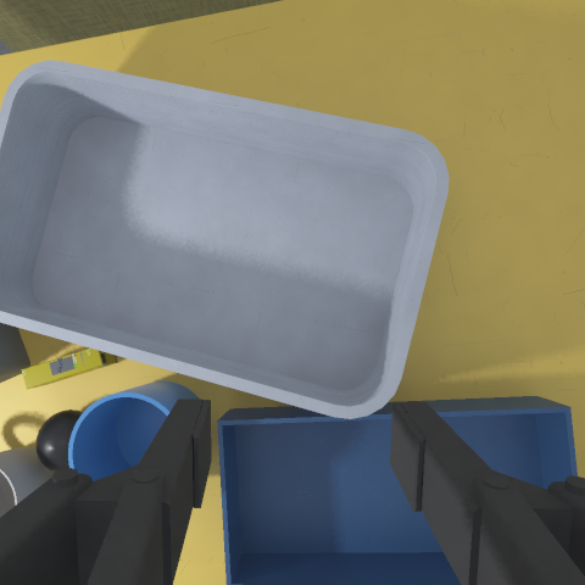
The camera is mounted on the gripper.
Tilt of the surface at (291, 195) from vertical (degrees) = 90
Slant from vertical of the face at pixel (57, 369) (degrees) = 90
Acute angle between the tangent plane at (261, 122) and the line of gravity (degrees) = 0
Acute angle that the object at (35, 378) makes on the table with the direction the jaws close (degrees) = 18
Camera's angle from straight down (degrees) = 5
